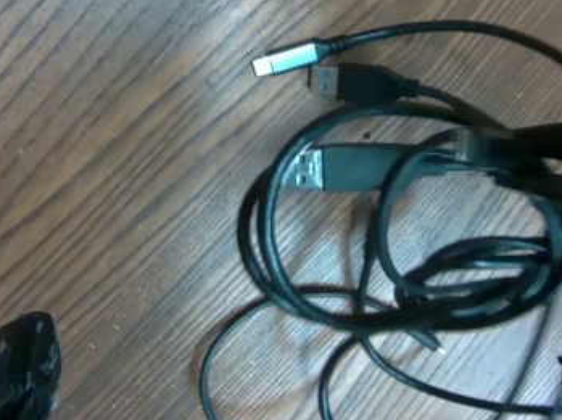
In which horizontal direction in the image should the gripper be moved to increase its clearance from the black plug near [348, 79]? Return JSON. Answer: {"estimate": "left"}
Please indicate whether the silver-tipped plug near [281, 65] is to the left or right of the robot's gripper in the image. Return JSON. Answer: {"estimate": "left"}
